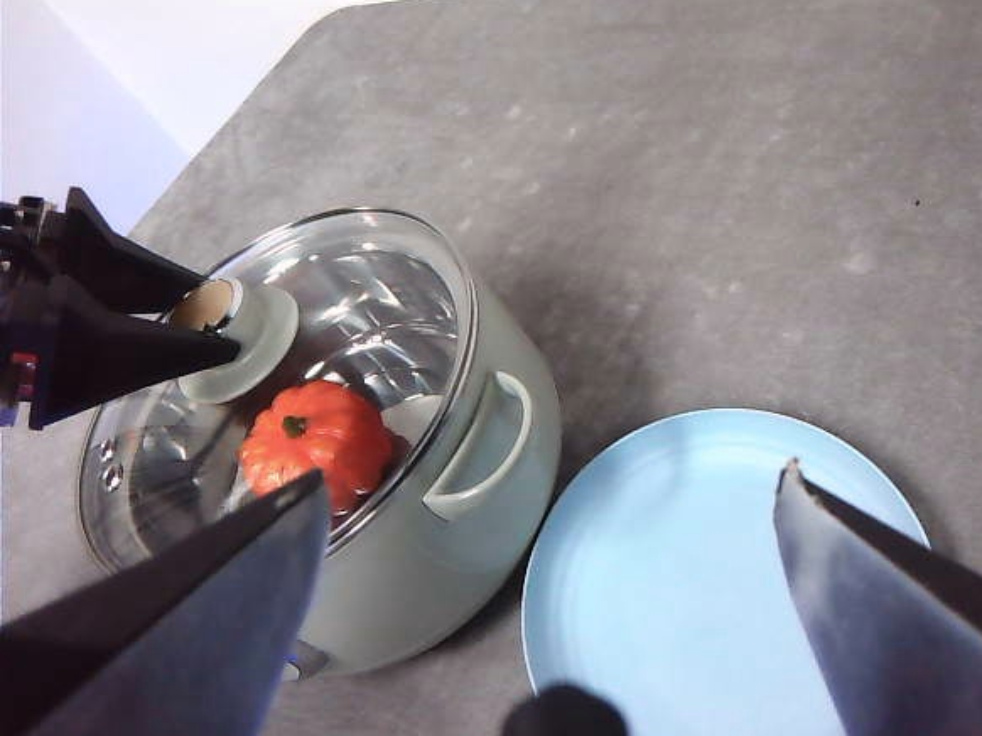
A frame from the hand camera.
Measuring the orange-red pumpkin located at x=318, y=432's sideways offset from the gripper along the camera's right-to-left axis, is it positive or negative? Positive
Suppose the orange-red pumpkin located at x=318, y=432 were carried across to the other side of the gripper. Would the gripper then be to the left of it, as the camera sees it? Yes
